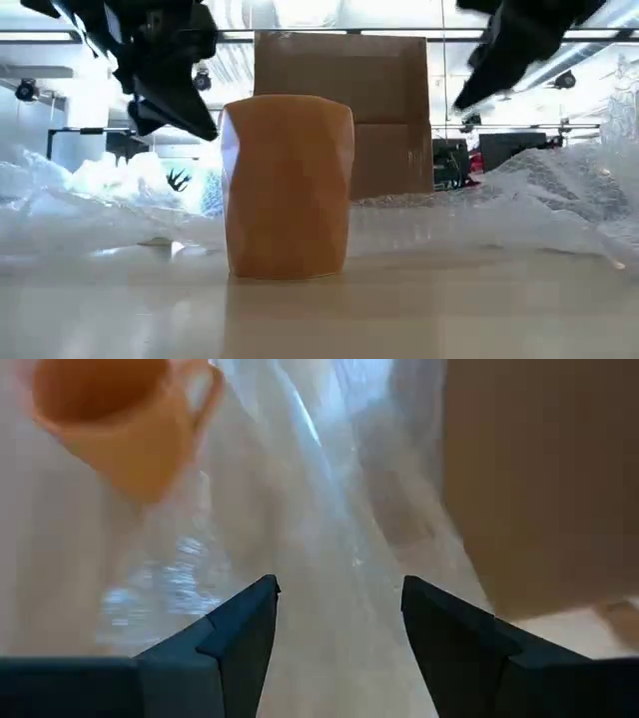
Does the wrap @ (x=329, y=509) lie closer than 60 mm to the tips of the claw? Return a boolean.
false
